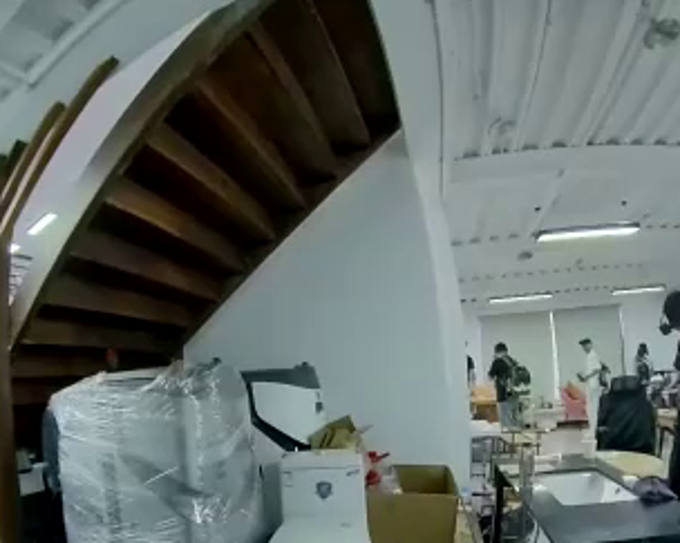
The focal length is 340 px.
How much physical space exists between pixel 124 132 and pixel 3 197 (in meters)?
0.910

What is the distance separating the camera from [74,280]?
138.4 cm

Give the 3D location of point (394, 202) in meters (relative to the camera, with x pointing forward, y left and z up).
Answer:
(2.385, -0.359, 0.451)

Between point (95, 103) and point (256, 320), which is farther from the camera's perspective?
point (256, 320)

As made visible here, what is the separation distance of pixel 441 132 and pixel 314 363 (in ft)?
5.675

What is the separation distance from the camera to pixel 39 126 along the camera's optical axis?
1338mm

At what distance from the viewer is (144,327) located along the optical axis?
6.698 feet

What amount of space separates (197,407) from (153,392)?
0.532ft

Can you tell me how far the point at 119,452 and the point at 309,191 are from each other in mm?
1989

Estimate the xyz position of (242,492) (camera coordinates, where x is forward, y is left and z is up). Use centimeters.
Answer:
(101.9, 31.7, -79.6)

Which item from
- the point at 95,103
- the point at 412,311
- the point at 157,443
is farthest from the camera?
the point at 412,311

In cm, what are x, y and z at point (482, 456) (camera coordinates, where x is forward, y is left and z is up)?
(352.5, -171.9, -192.4)

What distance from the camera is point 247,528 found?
953mm

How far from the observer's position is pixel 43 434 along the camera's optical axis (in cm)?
89.4

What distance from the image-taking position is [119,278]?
5.345 feet

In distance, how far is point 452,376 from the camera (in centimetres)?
224.4

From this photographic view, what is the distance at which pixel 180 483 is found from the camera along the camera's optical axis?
81.9 centimetres

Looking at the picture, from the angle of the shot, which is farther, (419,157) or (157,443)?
(419,157)

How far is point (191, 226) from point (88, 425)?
3.932ft

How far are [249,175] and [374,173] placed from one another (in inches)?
35.40

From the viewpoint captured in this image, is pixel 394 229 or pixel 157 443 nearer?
pixel 157 443

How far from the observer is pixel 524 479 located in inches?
47.12

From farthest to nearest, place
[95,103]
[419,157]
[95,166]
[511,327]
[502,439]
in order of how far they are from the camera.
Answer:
[511,327] > [502,439] > [419,157] > [95,103] > [95,166]
